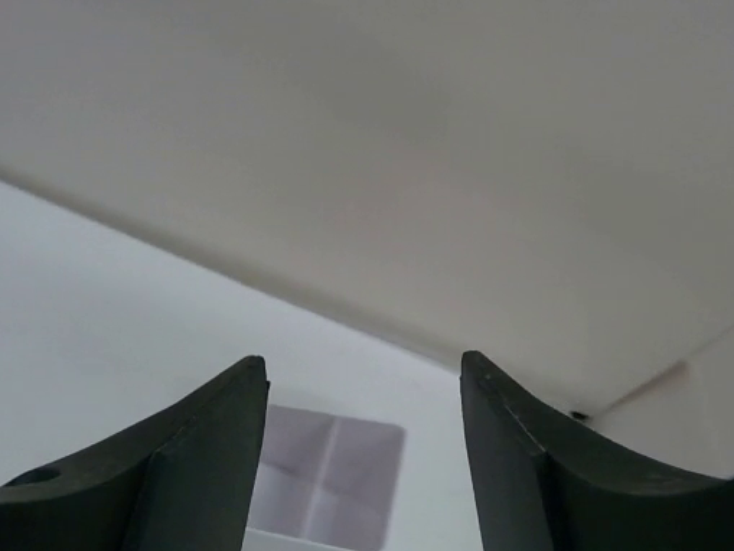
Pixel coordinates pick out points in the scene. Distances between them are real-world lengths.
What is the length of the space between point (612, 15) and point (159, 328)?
1.458 feet

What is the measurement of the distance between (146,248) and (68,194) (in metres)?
0.091

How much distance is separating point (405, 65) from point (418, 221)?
0.147 m

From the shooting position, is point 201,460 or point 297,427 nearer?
point 201,460

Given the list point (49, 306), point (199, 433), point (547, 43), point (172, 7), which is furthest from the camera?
point (49, 306)

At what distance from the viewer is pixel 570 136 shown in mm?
432

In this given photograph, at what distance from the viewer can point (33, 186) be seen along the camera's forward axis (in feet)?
1.873

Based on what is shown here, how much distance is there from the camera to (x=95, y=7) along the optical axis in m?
0.425

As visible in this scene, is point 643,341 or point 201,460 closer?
point 201,460

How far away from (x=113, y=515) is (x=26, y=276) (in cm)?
52.3

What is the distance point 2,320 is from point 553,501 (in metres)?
0.525

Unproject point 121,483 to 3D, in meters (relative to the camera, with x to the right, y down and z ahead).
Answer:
(-0.030, 0.026, 0.070)

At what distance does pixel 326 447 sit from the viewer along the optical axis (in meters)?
0.440

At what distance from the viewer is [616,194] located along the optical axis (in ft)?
1.511

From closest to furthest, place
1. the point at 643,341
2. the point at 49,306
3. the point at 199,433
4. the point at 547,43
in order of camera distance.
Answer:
the point at 199,433, the point at 547,43, the point at 49,306, the point at 643,341

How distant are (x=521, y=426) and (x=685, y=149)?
412mm

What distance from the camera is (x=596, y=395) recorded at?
2.169ft

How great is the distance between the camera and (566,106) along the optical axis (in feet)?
1.364

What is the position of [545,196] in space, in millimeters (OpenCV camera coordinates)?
(150, -66, 475)

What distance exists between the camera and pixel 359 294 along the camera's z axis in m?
0.605

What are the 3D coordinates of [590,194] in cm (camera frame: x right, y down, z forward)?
(18.4, -6.7, 46.5)

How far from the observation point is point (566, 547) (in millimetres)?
63

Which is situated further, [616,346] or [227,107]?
[616,346]
